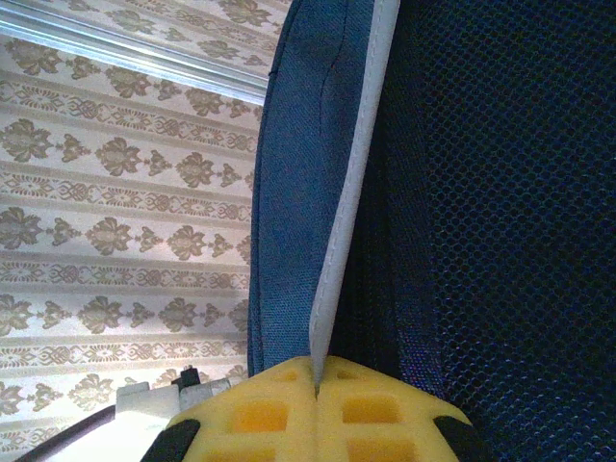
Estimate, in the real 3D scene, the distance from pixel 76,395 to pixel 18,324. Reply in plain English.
That's roughly 0.157 m.
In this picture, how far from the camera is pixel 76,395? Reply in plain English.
Somewhere near 0.654 m.
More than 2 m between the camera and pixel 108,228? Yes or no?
no
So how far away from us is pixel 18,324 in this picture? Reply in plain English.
Depth: 0.608 m.
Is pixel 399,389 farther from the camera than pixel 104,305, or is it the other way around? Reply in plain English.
Pixel 104,305.
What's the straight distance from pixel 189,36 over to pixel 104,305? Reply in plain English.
Approximately 0.484 m.
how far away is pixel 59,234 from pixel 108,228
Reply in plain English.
The distance is about 0.075 m.
